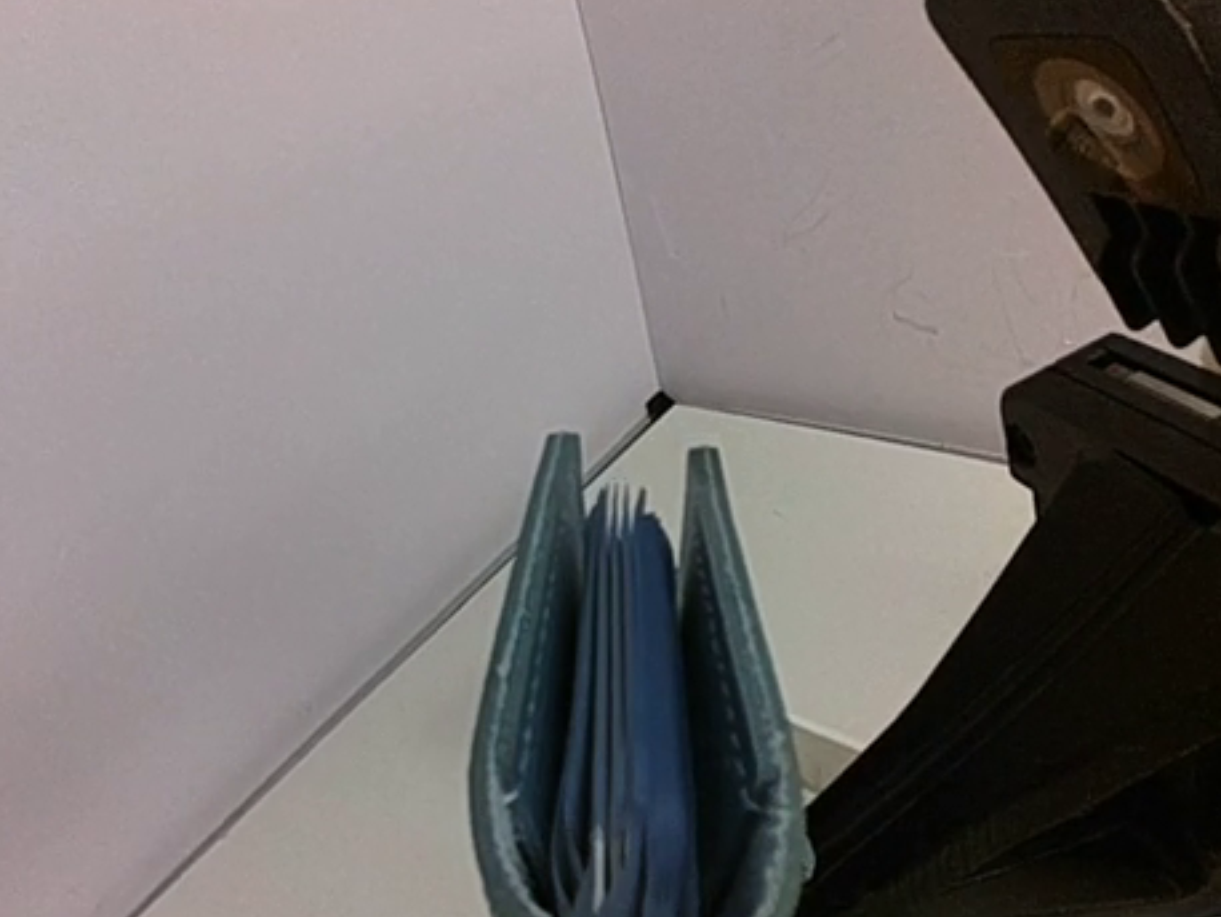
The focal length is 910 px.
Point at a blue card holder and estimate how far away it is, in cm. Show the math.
Position in the image: (641, 854)
Endpoints: (473, 815), (796, 777)
Span in the image = sqrt((796 - 473)^2 + (815 - 777)^2) = 325 px
Real span ≈ 2.2 cm
Distance = focal length * real span / span in the image = 910 * 2.2 / 325 = 6.2 cm
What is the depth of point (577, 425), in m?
0.918
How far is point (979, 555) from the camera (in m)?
0.692
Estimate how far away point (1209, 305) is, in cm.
7.6
